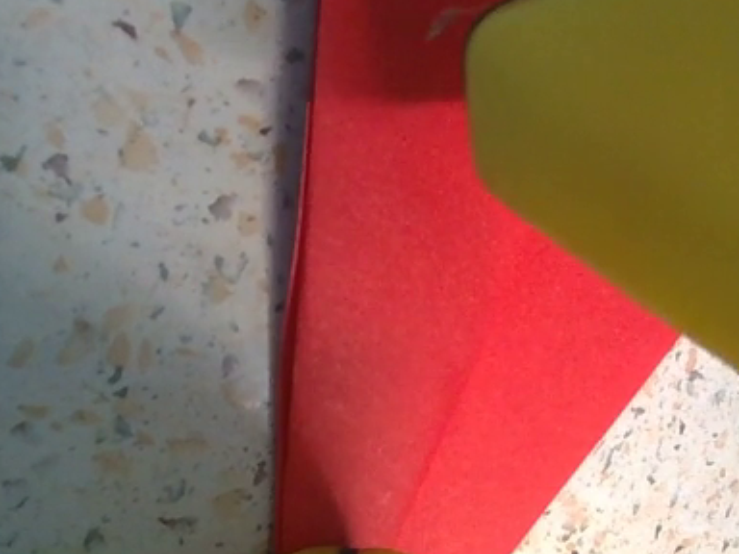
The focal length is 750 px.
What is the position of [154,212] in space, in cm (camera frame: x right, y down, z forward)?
(-2.1, -0.6, 7.3)

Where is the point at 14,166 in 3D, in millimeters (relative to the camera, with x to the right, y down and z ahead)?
(-32, -10, 65)

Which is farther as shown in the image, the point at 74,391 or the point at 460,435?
the point at 460,435

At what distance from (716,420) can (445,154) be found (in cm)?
8.3

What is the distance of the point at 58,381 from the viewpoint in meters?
0.07

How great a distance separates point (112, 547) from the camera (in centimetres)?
7.6

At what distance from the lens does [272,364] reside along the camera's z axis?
0.08 meters

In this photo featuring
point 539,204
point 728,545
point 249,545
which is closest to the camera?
point 539,204

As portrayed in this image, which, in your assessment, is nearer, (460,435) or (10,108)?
(10,108)

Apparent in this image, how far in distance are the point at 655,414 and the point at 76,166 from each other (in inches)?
3.96

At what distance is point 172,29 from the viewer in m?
0.07

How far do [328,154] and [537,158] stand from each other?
28 millimetres

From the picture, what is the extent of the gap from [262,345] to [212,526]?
21 mm

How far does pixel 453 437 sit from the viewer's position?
101mm

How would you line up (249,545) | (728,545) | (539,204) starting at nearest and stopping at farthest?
(539,204) → (249,545) → (728,545)

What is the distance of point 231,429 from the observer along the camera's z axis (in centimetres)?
8.2

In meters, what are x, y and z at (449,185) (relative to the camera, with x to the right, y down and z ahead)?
(0.010, -0.011, 0.091)

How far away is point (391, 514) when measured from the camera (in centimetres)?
9.6

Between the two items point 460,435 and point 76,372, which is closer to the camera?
point 76,372

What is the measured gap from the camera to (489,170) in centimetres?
6.8

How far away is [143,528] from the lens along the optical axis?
0.253ft
